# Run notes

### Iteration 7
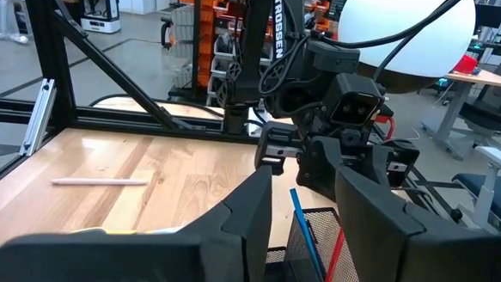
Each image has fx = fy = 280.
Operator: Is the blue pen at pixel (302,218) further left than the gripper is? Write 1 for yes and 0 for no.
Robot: 0
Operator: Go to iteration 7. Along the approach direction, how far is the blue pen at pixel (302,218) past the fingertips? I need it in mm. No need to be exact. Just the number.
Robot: 168

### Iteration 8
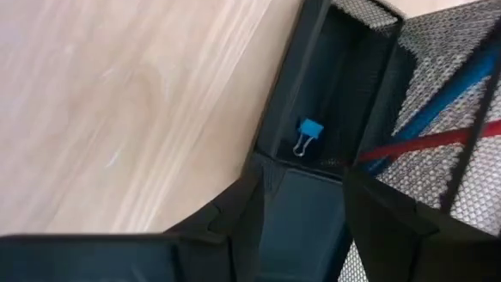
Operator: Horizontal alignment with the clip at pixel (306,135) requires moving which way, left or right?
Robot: right
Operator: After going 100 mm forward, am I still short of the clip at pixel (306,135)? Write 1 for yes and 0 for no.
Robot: 0

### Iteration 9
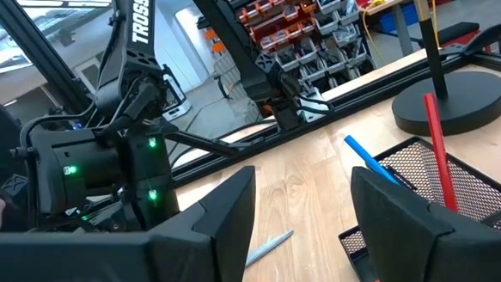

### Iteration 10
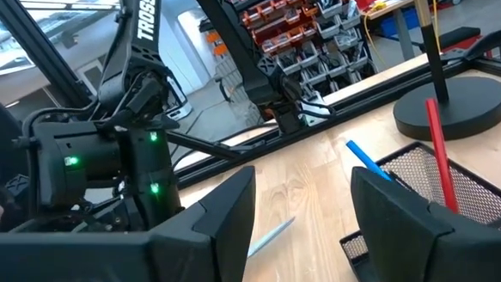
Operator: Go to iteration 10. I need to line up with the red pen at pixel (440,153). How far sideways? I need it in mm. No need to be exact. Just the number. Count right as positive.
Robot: 116
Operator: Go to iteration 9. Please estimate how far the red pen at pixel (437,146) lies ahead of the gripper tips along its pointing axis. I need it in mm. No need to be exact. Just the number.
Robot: 98
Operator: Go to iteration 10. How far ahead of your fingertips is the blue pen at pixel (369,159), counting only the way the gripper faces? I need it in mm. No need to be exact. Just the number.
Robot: 116
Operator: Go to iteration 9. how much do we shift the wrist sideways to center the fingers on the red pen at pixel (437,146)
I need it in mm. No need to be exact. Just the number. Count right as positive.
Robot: 114
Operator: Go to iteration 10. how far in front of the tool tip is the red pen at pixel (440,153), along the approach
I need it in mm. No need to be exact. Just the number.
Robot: 96
